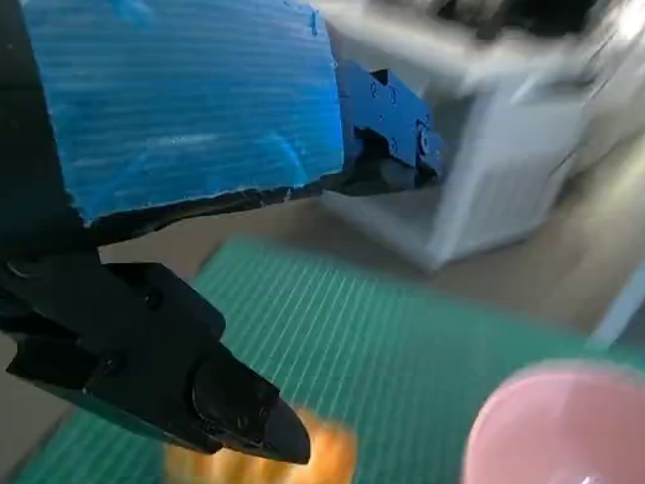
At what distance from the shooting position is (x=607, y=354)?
0.400 m

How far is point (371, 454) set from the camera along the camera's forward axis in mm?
298

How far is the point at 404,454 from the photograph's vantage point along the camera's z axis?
300 millimetres

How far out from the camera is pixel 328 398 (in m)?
0.328

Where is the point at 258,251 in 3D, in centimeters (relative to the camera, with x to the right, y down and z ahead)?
(-5.8, 0.9, 45.1)

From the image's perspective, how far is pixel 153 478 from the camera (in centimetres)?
27.2

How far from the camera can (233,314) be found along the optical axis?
1.251 feet

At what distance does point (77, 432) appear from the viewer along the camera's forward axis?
289mm

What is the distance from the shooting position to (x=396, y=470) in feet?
0.954

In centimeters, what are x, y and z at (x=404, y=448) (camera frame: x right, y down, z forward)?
(5.3, 13.3, 30.4)
